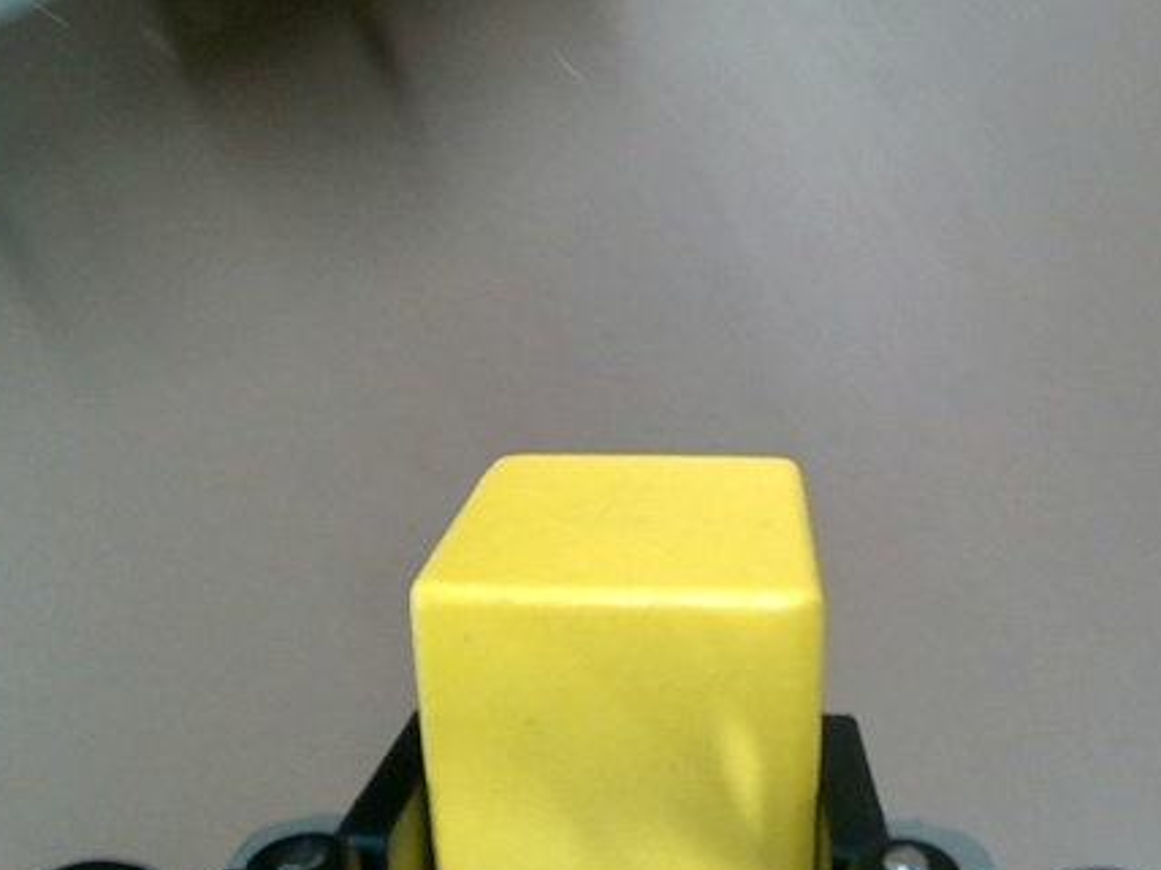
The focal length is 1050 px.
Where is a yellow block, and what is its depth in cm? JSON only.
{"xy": [614, 605], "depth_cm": 12.7}
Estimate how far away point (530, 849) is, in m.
0.134
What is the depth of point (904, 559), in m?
0.395
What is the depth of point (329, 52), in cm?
40.8
